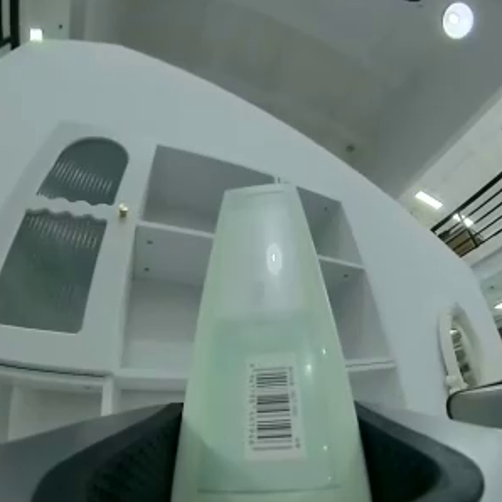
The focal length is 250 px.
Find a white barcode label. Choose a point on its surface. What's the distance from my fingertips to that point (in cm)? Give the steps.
Where the fingertips would meet: at (281, 396), depth ≈ 11.0 cm
White barcode label: at (273, 423), depth ≈ 6.9 cm
Ahead = object depth − fingertip depth = 6.9 − 11.0 = -4.1 cm
Right of the fingertips ≈ -0.5 cm
Down from the fingertips ≈ -1.1 cm
Straight-line distance = √(ahead² + right² + down²) = √((-4.1)² + (-0.5)² + (-1.1)²) = 4.3 cm
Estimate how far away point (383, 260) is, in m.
1.342
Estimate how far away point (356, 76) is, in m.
3.716
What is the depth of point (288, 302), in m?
0.102
